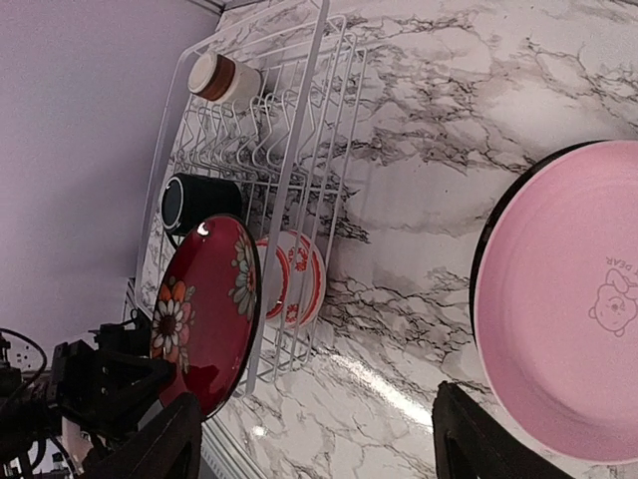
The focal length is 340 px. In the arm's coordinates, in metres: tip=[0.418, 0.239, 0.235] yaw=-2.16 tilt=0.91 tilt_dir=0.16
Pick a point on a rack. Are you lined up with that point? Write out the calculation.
Rack: pixel (311, 67)
Going straight down, the gripper lands at: (486, 327)
Gap right in the image ≈ -0.096 m
Gap up in the image ≈ 0.223 m
Image right, in the arm's axes = (cos(yaw), sin(yaw)) = (cos(-2.16), sin(-2.16)) = (-0.556, -0.831)
Image up, in the arm's axes = (-sin(yaw), cos(yaw)) = (0.831, -0.556)
Move = gap right * image right + gap up * image up = -0.096 * (-0.556, -0.831) + 0.223 * (0.831, -0.556) = (0.239, -0.044) m
Goal = tip + move = (0.418, 0.239) + (0.239, -0.044) = (0.657, 0.195) m
Distance to move = sqrt(0.239^2 + (-0.044)^2) = 0.243 m
Lined up (within 0.02 m)? 0.243 >= 0.02, so no
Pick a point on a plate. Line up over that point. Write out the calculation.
Plate: pixel (556, 294)
Going straight down, the gripper lands at: (486, 327)
Gap right in the image ≈ 0.064 m
Gap up in the image ≈ 0.027 m
Image right, in the arm's axes = (cos(yaw), sin(yaw)) = (cos(-2.16), sin(-2.16)) = (-0.556, -0.831)
Image up, in the arm's axes = (-sin(yaw), cos(yaw)) = (0.831, -0.556)
Move = gap right * image right + gap up * image up = 0.064 * (-0.556, -0.831) + 0.027 * (0.831, -0.556) = (-0.013, -0.068) m
Goal = tip + move = (0.418, 0.239) + (-0.013, -0.068) = (0.405, 0.171) m
Distance to move = sqrt((-0.013)^2 + (-0.068)^2) = 0.069 m
Lined up to begin with (within 0.02 m)? 0.069 >= 0.02, so no
